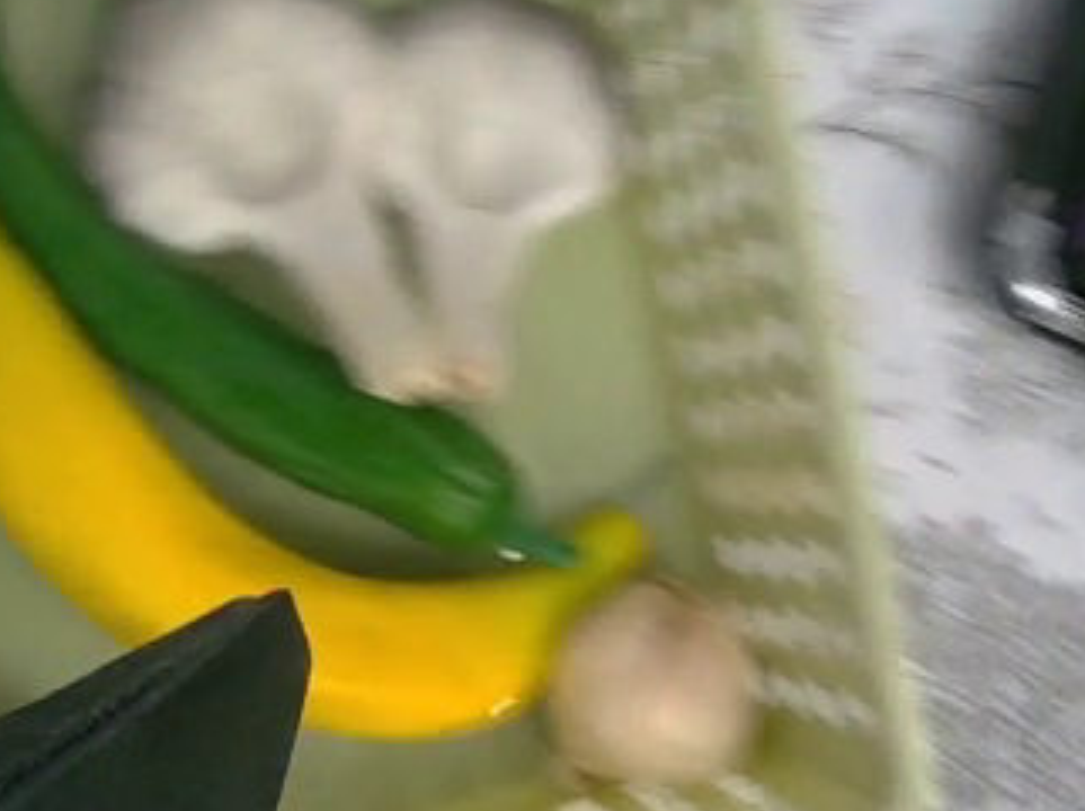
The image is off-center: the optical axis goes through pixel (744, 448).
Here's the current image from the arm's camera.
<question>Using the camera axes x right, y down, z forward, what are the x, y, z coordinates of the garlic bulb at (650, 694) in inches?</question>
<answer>(-0.7, 2.0, 11.6)</answer>
